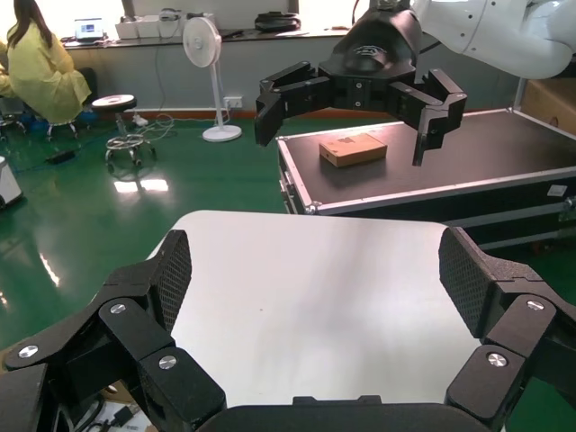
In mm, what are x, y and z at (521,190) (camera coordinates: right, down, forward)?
(960, -105, 1600)

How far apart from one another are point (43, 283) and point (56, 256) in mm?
238

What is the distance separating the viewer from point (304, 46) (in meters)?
3.614

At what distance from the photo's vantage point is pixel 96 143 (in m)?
3.564

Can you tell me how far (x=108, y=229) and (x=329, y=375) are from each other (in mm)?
2253

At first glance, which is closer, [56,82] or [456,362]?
[456,362]

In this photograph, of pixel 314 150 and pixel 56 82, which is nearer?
pixel 314 150

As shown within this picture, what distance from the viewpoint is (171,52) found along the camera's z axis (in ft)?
12.554

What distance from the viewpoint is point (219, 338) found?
58.3 centimetres

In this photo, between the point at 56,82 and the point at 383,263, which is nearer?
the point at 383,263

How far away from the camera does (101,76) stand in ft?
13.225

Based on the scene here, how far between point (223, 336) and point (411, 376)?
273mm

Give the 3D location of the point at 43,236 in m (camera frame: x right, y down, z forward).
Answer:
(-1.489, 0.124, 2.372)

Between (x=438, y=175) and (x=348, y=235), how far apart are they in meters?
0.973

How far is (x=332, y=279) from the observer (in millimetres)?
687

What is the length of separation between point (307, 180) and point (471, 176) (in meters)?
0.673

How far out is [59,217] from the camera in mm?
2548

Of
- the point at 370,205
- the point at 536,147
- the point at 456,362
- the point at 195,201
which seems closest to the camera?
the point at 456,362

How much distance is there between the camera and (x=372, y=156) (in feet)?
5.646

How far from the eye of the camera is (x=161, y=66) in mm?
3909

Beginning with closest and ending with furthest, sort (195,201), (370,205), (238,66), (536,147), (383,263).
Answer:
(383,263)
(370,205)
(536,147)
(195,201)
(238,66)

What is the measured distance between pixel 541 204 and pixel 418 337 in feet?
4.740

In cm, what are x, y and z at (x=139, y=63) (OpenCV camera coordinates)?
(-147.8, -152.3, 391.1)
